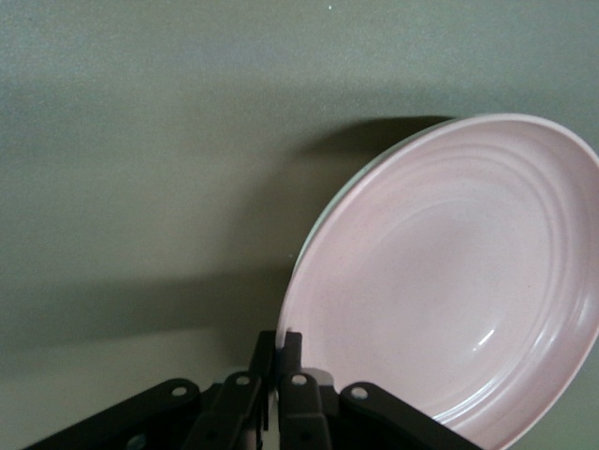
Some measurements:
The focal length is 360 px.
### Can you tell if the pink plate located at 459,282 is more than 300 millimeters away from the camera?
No

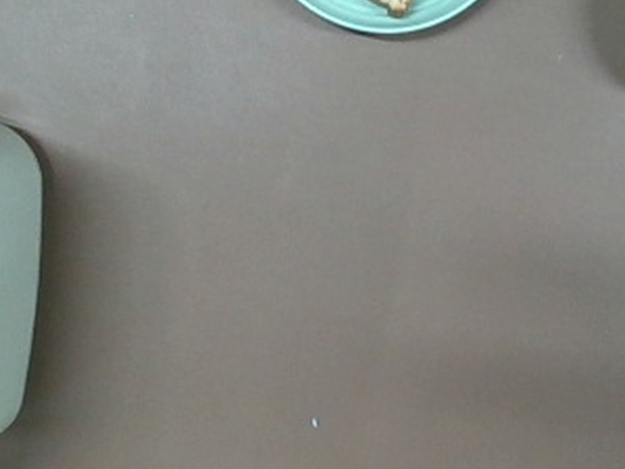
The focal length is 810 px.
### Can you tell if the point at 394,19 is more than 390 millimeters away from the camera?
Yes

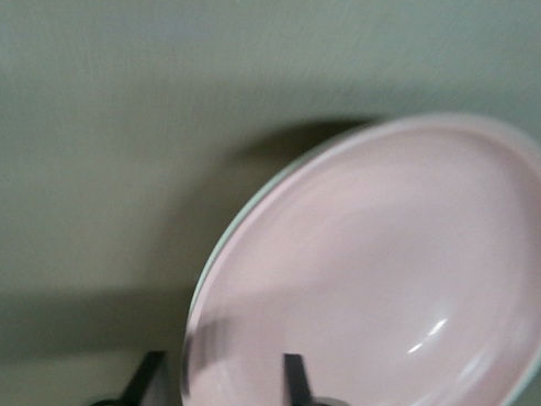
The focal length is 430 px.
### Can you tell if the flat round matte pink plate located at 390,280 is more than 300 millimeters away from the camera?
No

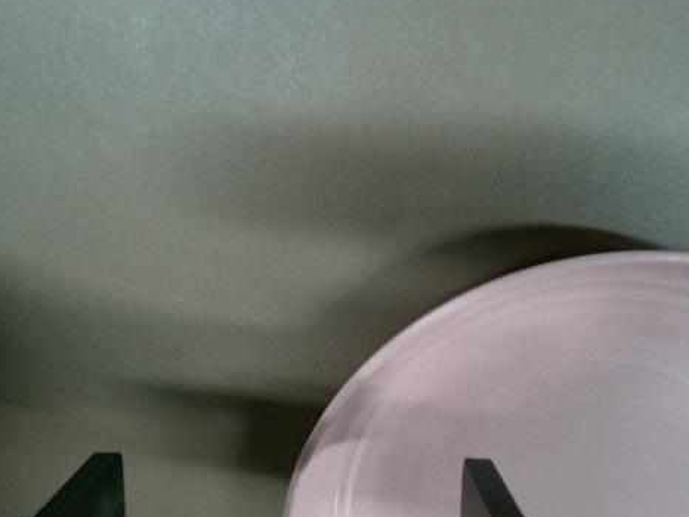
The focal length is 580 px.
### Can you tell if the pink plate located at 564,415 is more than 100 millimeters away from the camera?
Yes

